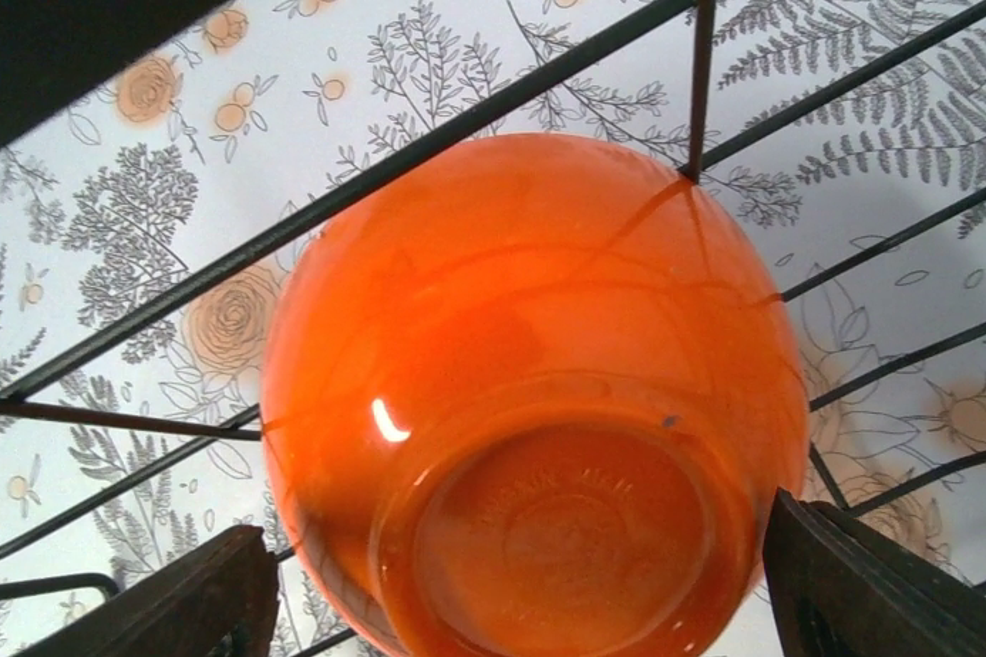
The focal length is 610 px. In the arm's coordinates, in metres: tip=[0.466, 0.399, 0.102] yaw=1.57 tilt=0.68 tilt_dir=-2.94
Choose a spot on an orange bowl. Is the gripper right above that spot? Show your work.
Orange bowl: pixel (538, 403)
Where the gripper would land: (517, 558)
Gap right in the picture ≈ 0.006 m
Gap up in the picture ≈ 0.021 m
Picture right, in the arm's axes = (cos(yaw), sin(yaw)) = (cos(1.57), sin(1.57)) = (0.001, 1.000)
Picture up, in the arm's axes = (-sin(yaw), cos(yaw)) = (-1.000, 0.001)
Move = gap right × picture right + gap up × picture up = 0.006 × (0.001, 1.000) + 0.021 × (-1.000, 0.001) = (-0.021, 0.006) m
Goal = tip + move = (0.466, 0.399) + (-0.021, 0.006) = (0.445, 0.405) m
Distance to move = √((-0.021)² + 0.006²) = 0.022 m
Lined up (within 0.02 m)? 0.022 ≥ 0.02, so no
